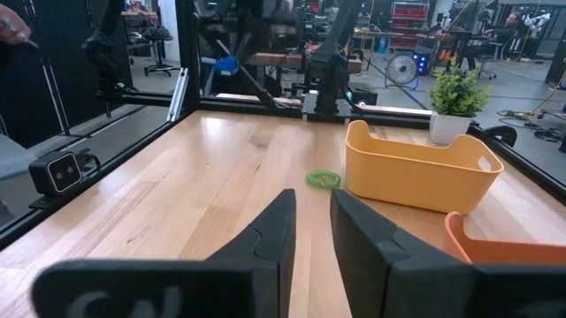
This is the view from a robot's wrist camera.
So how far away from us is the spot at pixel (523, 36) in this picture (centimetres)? 380.8 cm
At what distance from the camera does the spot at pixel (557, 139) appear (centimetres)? 289.8 cm
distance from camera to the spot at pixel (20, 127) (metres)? 2.606 m
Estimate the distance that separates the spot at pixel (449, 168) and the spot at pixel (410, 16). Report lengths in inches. 155.1 in
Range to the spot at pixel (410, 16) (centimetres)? 356.9 cm
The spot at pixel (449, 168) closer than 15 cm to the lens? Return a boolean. False
